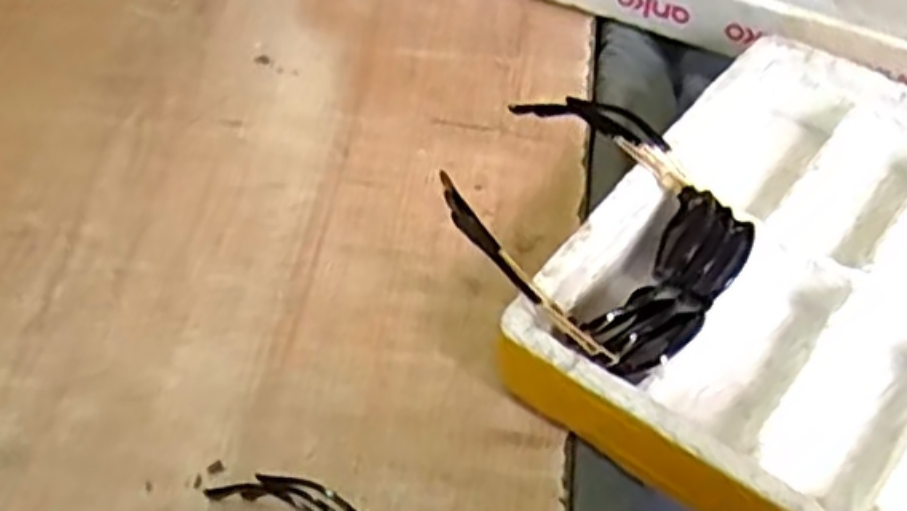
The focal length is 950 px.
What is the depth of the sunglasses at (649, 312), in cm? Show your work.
Edges: (508, 106), (713, 303)
Actual size ≈ 17.9 cm
Size in pixels = √((713 - 508)² + (303 - 106)²) = 284 px
Distance from the camera = focal length × actual size / size in pixels = 950 × 17.9 / 284 = 59.9 cm
